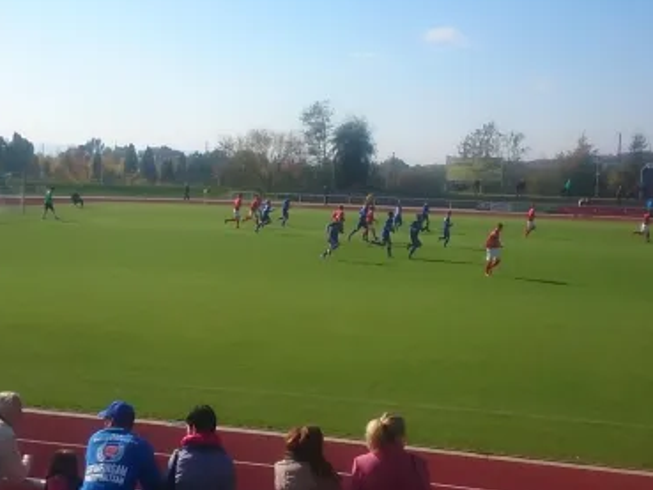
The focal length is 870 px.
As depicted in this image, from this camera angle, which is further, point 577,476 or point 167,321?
point 167,321

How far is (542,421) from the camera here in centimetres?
1068

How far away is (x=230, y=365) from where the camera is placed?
13074 millimetres

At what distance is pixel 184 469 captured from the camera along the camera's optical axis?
5206 mm

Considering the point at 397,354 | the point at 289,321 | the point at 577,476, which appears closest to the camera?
the point at 577,476

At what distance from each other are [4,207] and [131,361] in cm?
4271

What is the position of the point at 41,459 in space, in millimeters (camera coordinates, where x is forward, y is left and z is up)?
(9191, 3002, -2255)

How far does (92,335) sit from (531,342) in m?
7.64

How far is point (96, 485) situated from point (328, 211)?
199 ft

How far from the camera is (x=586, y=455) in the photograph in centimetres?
959

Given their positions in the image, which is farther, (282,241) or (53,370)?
(282,241)

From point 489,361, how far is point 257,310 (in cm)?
565

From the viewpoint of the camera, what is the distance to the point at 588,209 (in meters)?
69.1

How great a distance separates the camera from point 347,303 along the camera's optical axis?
1898 centimetres

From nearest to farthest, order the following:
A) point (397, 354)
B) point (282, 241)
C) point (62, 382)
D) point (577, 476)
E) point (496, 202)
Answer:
point (577, 476)
point (62, 382)
point (397, 354)
point (282, 241)
point (496, 202)

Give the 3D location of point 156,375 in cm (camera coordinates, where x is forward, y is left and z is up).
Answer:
(1231, 240, -185)

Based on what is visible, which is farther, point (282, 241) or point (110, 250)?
point (282, 241)

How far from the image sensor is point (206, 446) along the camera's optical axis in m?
5.26

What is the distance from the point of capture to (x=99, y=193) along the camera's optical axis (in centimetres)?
7824

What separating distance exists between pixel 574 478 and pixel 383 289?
1259 cm

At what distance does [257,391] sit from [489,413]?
3038 millimetres

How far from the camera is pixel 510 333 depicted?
16078 millimetres

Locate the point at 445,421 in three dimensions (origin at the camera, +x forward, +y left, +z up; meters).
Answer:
(10.55, -1.43, -2.13)
